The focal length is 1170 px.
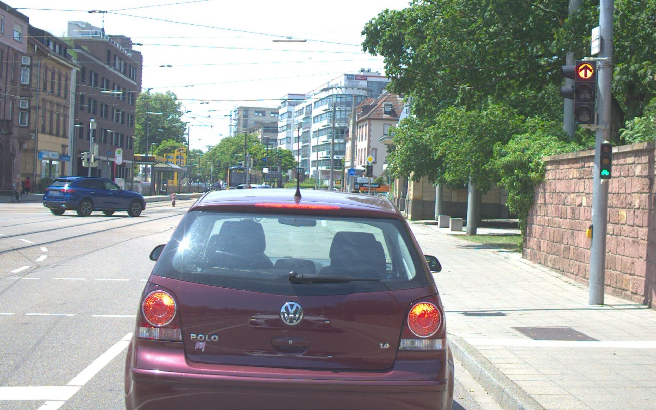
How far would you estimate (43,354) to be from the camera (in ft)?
32.3

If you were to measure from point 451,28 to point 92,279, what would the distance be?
12.0 meters

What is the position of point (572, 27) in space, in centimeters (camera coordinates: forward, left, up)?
(2712, -572, 400)

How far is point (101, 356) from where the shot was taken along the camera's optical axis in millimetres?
9831

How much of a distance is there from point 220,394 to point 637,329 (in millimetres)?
8246

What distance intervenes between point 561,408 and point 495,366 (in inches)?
73.1

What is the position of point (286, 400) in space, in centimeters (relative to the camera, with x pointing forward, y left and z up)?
(535, 18, -91)

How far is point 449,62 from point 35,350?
58.1ft

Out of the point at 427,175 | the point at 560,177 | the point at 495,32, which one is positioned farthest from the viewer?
the point at 427,175

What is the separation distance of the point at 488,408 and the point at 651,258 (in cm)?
781

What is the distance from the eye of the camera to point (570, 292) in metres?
17.4

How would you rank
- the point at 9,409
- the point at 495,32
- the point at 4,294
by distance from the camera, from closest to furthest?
the point at 9,409
the point at 4,294
the point at 495,32

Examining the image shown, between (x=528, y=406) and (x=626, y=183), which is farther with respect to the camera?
(x=626, y=183)

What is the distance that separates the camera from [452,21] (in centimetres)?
2591

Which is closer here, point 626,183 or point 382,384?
point 382,384

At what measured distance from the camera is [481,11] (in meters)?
29.2

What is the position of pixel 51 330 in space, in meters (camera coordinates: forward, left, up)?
(11.48, 2.69, -1.26)

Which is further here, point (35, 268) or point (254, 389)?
point (35, 268)

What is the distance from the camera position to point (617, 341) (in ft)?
37.7

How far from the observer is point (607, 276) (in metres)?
15.1

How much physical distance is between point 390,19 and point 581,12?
15.2 feet

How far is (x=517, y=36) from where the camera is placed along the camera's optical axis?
27.8m

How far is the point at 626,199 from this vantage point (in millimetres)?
16683
